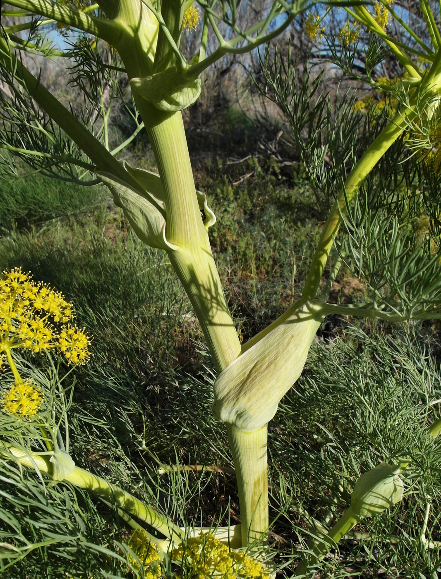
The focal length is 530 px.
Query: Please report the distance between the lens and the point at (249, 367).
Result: Around 43.3 centimeters
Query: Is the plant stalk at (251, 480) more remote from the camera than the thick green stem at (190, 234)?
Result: Yes
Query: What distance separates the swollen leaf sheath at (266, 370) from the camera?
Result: Around 42.5 centimeters
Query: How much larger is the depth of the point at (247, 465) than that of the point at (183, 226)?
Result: Around 6.2 centimeters
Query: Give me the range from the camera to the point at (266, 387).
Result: Around 42.6 centimeters
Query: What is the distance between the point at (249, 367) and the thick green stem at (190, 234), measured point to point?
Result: Around 11.9 centimeters
